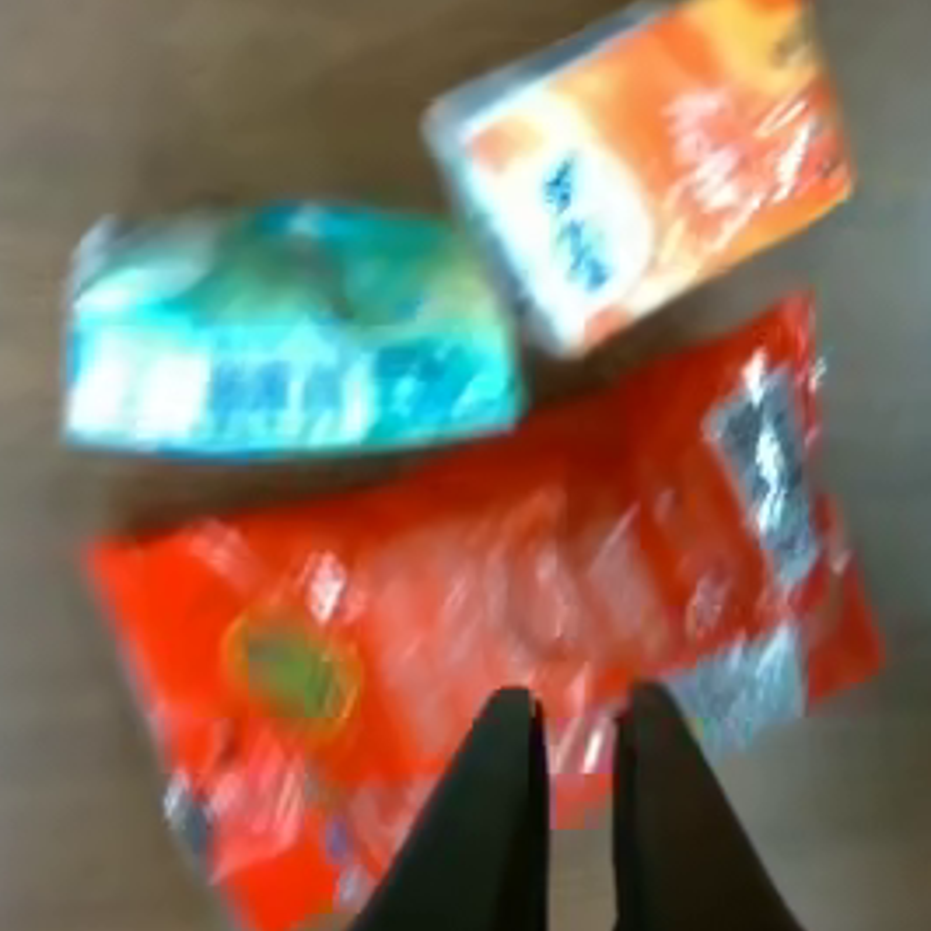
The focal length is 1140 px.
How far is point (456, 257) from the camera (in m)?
0.212
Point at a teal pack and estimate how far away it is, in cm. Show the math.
Location: (292, 323)
Opposite edges: (71, 339), (501, 319)
Size in pixels = √((501 − 71)² + (339 − 319)²) = 430 px
Actual size ≈ 7.1 cm
Depth = focal length × actual size ÷ size in pixels = 1140 × 7.1 ÷ 430 = 18.8 cm
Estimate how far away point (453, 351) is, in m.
0.199
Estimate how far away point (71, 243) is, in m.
0.217
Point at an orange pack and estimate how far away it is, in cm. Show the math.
Location: (642, 152)
Opposite edges: (486, 237), (824, 68)
Size in pixels = √((824 − 486)² + (237 − 68)²) = 378 px
Actual size ≈ 7.4 cm
Depth = focal length × actual size ÷ size in pixels = 1140 × 7.4 ÷ 378 = 22.3 cm
